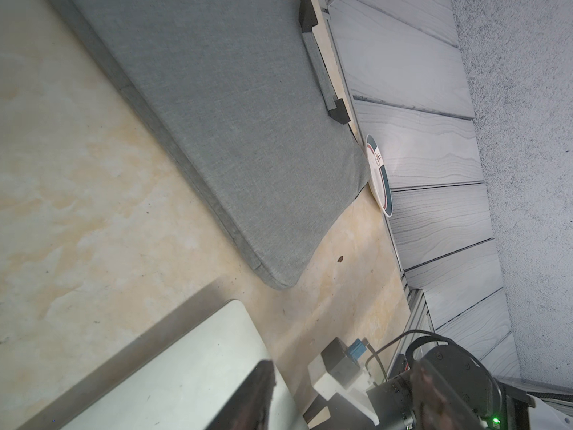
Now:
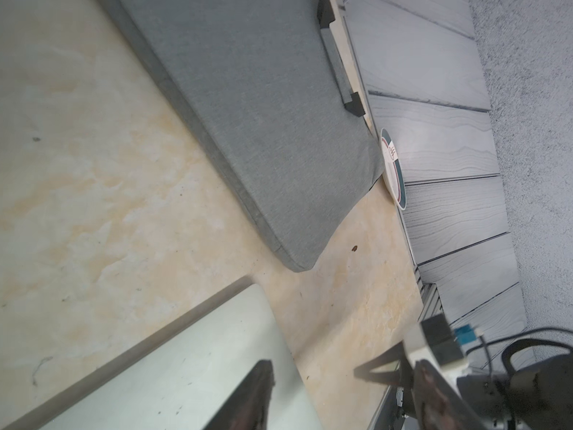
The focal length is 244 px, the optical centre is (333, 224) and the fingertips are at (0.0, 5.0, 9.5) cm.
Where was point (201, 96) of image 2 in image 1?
[169, 105]
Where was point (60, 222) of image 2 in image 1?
out of view
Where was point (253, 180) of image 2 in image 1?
[229, 195]
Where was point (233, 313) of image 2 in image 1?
[209, 336]
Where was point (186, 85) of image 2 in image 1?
[151, 93]
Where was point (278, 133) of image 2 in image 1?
[257, 143]
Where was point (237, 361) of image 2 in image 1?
[215, 390]
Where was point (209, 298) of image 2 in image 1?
[180, 324]
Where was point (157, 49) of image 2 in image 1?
[117, 52]
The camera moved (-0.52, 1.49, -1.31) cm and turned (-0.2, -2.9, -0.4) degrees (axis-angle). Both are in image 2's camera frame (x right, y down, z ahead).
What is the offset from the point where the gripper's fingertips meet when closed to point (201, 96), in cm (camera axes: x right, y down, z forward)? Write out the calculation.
Match in image 1: (169, 105)
Lens distortion: small
With the camera's turn undone = (169, 105) rotated by (0.2, 2.9, 0.4) degrees = (187, 107)
Disparity in x = 187 - 201 = -14 px
Pixels from centre = 187 - 333 = -146 px
Depth = (focal length × move right - pixels from centre × move ahead) / disparity = (244 × (-0.52) - (-146) × (-1.31)) / (-14) = (-126.88 - 191.26) / (-14) = -318.14 / (-14) = 22.7 cm
Right of the camera ≈ -12.3 cm
Down from the camera ≈ -11.1 cm
Offset = (right, down, depth) - fingertips = (-12.3, -11.1, 22.7) - (0.0, 5.0, 9.5) = (-12.3, -16.1, 13.2) cm
Would closing now pinch that exact spot? no
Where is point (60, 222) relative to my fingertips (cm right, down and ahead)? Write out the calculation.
Match in image 1: out of view, so can't triangulate
Depth by eye ≈ 17.2 cm
Right of the camera ≈ -19.4 cm
Down from the camera ≈ -0.1 cm
Offset = (right, down, depth) - fingertips = (-19.4, -0.1, 17.2) - (0.0, 5.0, 9.5) = (-19.4, -5.1, 7.7) cm
Would closing now pinch that exact spot? no
